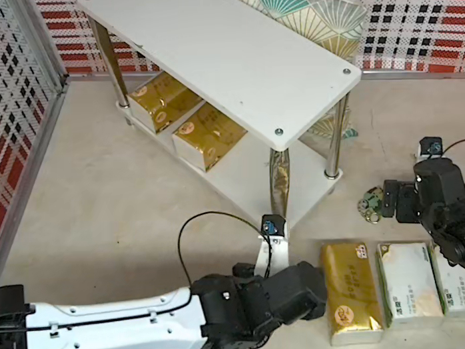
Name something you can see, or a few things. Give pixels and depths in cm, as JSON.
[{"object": "fan pattern cushion", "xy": [338, 27], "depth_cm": 81.1}, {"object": "green sloth figure keychain", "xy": [371, 206], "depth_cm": 98.6}, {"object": "white two-tier shelf", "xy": [246, 105], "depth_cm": 71.9}]
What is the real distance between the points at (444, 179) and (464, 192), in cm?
3.9
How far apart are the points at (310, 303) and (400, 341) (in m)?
0.344
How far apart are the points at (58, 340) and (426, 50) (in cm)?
106.3
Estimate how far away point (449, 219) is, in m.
0.690
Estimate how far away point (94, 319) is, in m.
0.465
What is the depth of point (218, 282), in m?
0.590
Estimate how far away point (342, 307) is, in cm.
79.9
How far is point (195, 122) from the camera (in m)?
0.961
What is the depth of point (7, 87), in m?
1.058
